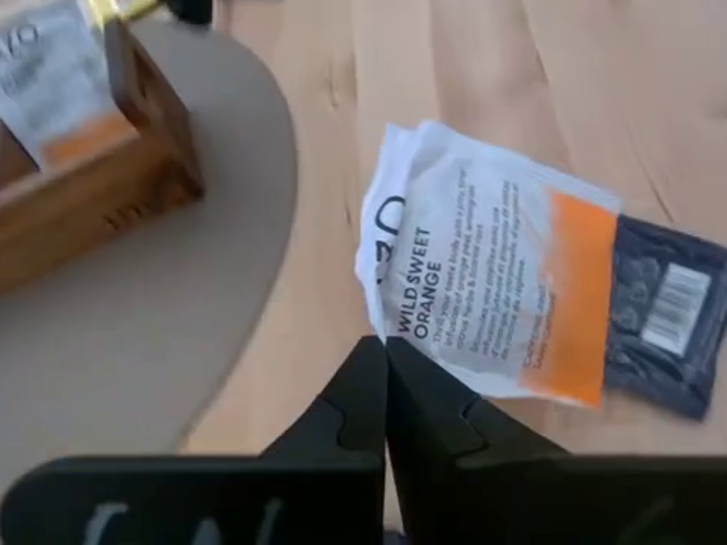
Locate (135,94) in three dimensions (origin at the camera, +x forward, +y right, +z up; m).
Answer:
(0.209, -0.100, 0.078)

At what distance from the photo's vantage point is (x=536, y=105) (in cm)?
23.0

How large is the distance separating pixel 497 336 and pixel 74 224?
0.693ft

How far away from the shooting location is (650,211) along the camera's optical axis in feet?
0.631

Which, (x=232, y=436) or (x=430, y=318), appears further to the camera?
(x=232, y=436)

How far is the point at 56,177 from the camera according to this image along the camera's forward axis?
0.688ft

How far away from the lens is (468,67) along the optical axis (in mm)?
252

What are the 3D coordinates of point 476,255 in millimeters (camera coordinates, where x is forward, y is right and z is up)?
(118, 27, 4)

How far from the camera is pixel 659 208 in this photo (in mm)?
192

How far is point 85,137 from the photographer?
0.778 ft

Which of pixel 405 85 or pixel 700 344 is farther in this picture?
pixel 405 85

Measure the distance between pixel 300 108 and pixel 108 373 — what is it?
0.165 m

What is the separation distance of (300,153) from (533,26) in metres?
0.136

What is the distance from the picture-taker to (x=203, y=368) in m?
0.202

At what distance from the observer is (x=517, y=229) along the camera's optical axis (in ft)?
0.395

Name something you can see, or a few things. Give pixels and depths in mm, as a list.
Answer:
- orange-and-white tea sachet [488,280]: 117 mm

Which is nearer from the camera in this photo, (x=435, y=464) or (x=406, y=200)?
(x=435, y=464)

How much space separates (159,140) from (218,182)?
4.1cm
